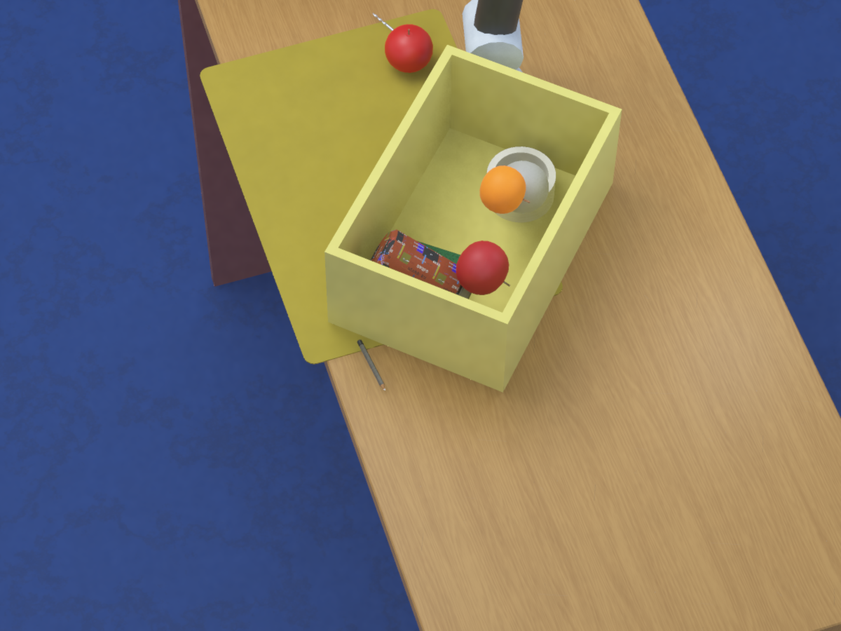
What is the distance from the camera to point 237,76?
11.508 ft

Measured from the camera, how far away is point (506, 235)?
3.356 m

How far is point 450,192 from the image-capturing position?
3.395m

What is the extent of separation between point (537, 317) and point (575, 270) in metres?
0.116

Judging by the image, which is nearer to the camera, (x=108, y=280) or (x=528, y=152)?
(x=528, y=152)

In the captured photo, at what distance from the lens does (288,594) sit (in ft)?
13.343

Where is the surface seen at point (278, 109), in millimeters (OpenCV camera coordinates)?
(-204, -297, 3476)

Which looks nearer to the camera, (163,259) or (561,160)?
(561,160)

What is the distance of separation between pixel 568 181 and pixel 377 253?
34.6cm

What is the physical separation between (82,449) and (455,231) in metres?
1.123

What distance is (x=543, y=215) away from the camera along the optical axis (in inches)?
132.85

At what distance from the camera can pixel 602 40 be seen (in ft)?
11.647

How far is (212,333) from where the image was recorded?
434.4 cm

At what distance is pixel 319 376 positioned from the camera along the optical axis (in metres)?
4.298

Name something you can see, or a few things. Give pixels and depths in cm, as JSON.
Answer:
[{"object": "pencil", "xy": [371, 364], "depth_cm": 323.8}]

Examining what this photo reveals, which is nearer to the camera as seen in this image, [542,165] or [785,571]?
[785,571]

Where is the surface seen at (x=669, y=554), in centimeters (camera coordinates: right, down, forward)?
(31.9, 30.7, 309.7)

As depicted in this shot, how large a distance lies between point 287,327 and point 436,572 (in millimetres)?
1332
